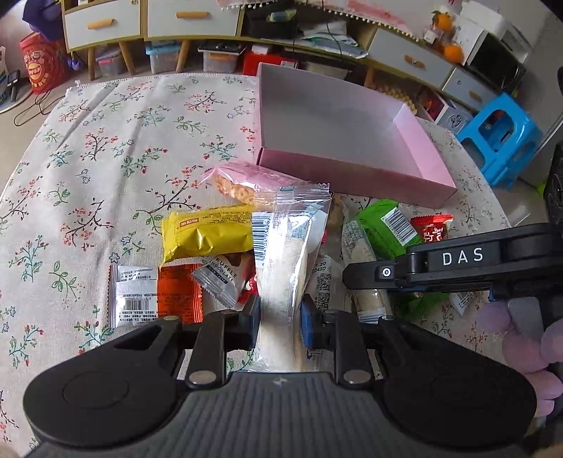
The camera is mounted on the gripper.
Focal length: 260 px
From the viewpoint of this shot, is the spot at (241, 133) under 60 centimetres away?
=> yes
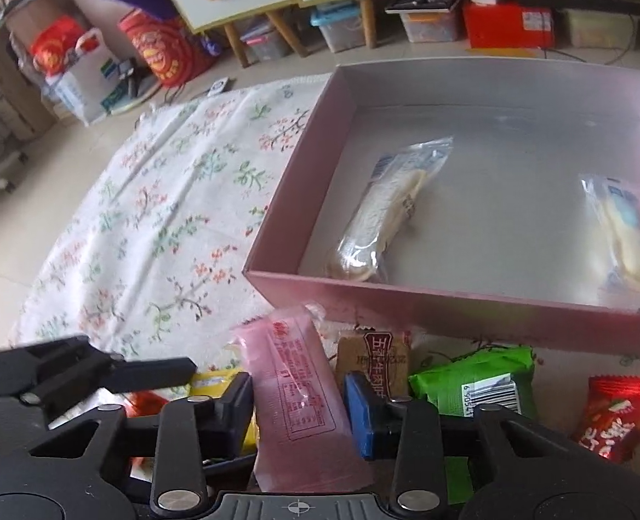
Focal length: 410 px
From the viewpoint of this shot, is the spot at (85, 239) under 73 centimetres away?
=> yes
